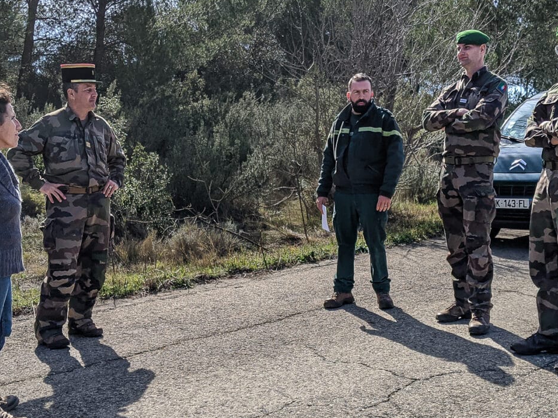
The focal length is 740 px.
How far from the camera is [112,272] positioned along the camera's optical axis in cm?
796

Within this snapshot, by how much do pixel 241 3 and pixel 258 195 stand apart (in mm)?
10327

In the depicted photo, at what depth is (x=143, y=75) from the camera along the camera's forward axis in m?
16.9

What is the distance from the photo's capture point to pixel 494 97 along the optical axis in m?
5.64

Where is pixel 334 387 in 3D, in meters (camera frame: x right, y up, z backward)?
(0.34, -1.09, -4.47)

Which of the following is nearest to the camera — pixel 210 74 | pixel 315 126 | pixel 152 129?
pixel 315 126

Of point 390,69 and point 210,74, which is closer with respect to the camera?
point 390,69

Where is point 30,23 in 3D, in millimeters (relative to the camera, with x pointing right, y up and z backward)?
(-6356, 4758, -18936)

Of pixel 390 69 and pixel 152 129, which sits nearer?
pixel 390 69

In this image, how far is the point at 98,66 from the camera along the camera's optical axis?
18368mm

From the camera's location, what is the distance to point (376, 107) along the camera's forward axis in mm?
6426

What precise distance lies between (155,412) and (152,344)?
133 cm

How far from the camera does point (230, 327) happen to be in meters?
5.93

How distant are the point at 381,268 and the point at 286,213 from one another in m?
5.74

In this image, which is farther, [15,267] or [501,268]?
[501,268]

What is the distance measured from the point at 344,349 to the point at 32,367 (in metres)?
2.15

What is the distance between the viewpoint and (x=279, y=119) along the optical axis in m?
12.7

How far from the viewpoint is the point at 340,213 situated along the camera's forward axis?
655 cm

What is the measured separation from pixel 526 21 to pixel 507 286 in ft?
59.2

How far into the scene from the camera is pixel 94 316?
628cm

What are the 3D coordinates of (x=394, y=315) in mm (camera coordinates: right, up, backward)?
(979, -898, -6189)

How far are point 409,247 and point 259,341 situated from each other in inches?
168

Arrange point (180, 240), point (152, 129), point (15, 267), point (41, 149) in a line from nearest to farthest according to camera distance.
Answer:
point (15, 267)
point (41, 149)
point (180, 240)
point (152, 129)
